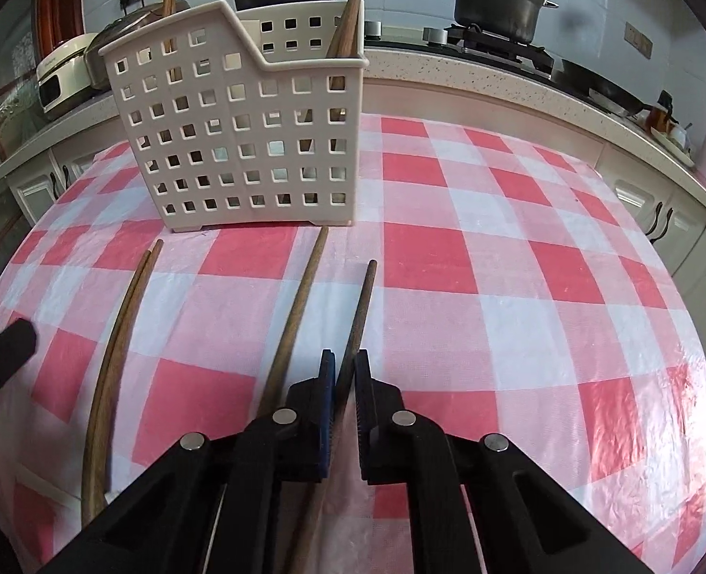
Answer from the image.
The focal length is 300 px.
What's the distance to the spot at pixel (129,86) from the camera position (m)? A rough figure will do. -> 0.10
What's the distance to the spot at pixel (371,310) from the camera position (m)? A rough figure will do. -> 0.15
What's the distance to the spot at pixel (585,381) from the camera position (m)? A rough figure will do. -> 0.12
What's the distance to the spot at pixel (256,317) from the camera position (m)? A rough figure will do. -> 0.15
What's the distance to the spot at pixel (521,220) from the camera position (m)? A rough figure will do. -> 0.21
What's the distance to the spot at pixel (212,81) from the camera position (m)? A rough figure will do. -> 0.11
